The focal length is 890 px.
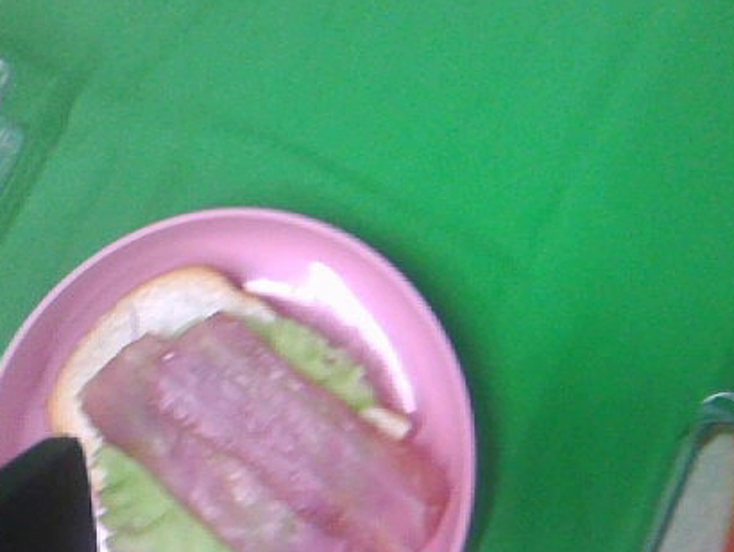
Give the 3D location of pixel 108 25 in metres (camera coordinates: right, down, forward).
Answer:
(-0.125, -0.121, 0.439)

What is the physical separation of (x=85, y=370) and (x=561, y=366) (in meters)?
0.206

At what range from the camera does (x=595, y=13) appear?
1.394 feet

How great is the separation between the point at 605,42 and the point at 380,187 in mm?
129

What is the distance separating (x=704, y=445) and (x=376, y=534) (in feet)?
0.478

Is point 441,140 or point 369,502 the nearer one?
point 369,502

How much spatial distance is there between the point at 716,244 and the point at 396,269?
0.147 m

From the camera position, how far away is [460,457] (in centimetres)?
36.8

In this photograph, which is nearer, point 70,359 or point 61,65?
point 70,359

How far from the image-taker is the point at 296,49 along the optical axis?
0.432 meters

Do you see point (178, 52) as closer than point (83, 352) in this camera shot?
No

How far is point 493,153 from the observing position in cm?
41.8

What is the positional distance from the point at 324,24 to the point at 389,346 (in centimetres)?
16.1

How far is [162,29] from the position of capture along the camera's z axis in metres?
0.437

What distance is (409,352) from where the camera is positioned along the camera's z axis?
389 mm

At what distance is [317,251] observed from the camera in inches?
15.45

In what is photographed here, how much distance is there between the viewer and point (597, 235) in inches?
16.08

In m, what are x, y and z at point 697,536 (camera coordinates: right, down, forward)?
(0.133, 0.105, 0.360)

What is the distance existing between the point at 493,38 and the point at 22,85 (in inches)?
8.92

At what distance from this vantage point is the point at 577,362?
0.400 m

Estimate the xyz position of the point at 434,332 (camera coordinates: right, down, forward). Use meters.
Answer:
(0.028, 0.023, 0.371)
